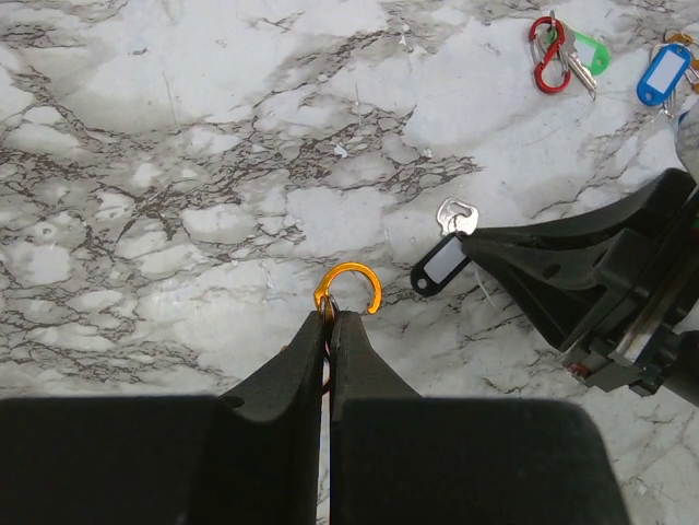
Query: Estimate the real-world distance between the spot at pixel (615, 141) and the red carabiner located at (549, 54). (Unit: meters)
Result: 0.076 m
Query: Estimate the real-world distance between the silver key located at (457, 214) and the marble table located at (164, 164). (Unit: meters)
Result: 0.176 m
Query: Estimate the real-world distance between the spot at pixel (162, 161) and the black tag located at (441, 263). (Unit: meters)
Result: 0.172 m
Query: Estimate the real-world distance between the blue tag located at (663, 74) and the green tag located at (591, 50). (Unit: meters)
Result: 0.056 m
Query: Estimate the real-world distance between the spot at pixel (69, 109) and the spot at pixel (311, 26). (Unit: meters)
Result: 0.148 m
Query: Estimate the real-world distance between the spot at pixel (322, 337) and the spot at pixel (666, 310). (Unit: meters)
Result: 0.114 m
